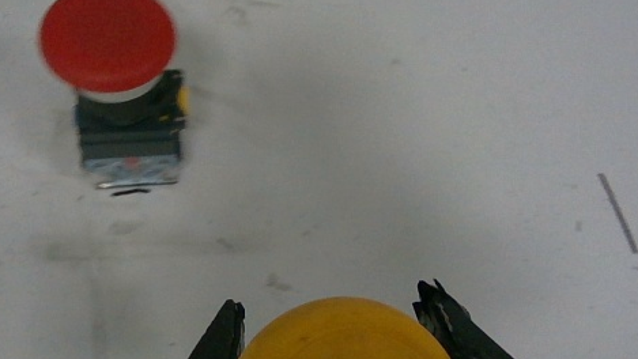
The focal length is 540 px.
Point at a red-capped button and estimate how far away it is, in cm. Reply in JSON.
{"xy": [108, 37], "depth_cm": 15.5}
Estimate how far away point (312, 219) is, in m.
0.22
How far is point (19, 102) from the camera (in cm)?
22.5
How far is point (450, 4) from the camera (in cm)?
27.7
